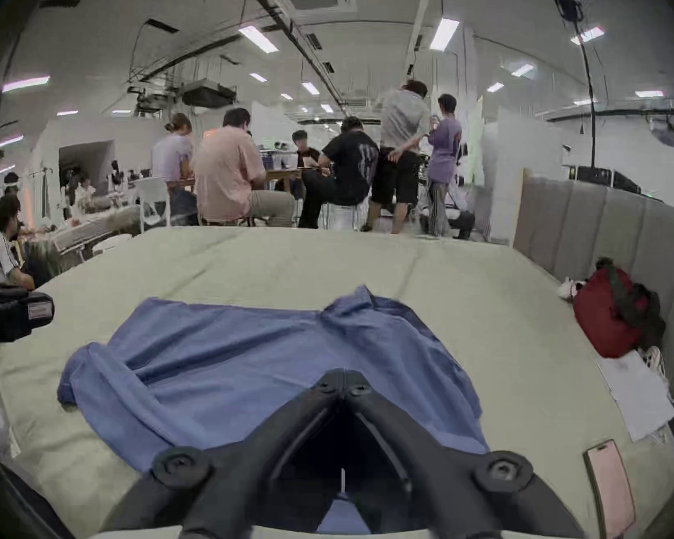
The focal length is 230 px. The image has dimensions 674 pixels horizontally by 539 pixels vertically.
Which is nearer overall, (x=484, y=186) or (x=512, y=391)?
(x=512, y=391)

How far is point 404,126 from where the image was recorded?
1.707m

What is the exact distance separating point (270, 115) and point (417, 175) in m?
6.381

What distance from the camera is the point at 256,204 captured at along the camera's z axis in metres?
1.526

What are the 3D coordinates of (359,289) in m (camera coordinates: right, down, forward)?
(0.043, 0.037, 0.437)

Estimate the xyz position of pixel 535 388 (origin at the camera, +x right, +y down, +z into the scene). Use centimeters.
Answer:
(30.3, 18.6, 24.0)

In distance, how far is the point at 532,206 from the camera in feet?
2.356

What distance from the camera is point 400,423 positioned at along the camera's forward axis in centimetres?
6.5

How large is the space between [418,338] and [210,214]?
155.5 cm

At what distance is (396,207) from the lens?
6.940ft

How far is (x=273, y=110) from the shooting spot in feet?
20.263

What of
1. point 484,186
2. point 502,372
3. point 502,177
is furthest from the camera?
point 484,186

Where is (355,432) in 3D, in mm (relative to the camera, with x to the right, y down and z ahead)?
(7, 63, 76)

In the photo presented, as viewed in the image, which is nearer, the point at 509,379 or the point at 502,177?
the point at 509,379

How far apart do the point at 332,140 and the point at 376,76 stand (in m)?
6.644

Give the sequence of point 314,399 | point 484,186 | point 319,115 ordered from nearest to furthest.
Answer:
1. point 314,399
2. point 484,186
3. point 319,115

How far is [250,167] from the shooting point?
1.393 metres

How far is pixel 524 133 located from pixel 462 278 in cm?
293.0

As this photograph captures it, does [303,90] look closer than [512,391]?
No

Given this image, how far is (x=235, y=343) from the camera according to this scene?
0.340 metres

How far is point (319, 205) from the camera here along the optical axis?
2121mm

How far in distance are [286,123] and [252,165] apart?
22.580 feet

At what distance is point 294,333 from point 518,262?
0.849 m
